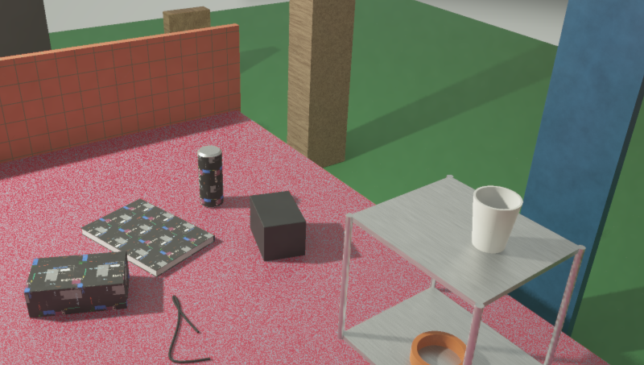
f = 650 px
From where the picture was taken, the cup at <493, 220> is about 34.7 inches away.
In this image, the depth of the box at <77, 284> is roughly 43.7 inches.
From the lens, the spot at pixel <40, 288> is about 43.2 inches away.
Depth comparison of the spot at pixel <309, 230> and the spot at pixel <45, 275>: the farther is the spot at pixel <309, 230>.
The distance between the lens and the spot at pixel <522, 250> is 36.4 inches.
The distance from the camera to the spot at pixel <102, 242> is 51.4 inches.
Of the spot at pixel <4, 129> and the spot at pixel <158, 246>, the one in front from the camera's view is the spot at pixel <158, 246>.
